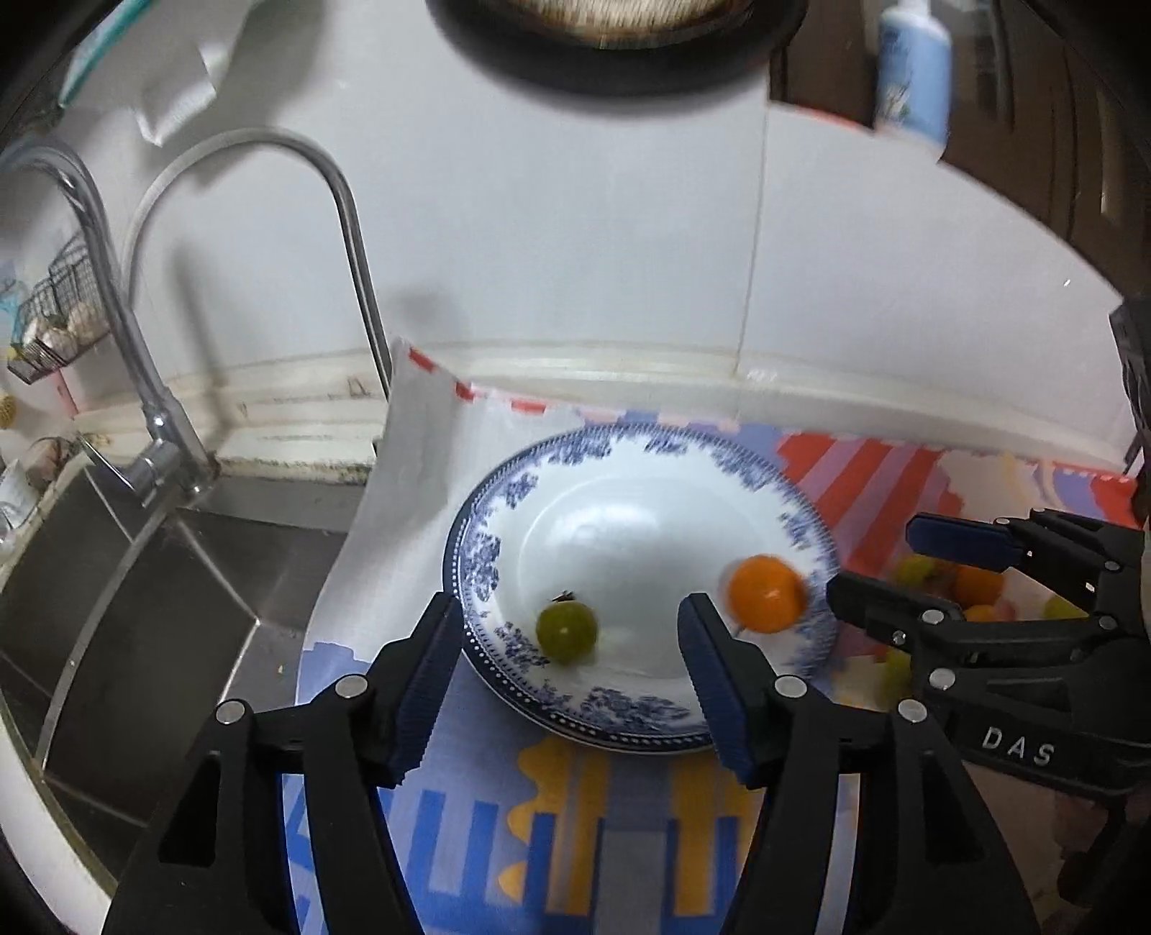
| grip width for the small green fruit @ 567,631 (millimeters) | 31 |
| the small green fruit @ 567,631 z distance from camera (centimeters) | 18.9 |
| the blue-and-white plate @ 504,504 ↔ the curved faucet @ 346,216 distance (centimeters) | 18.9 |
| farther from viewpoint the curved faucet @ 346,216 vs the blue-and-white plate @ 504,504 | blue-and-white plate |
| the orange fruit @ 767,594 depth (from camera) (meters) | 0.185 |
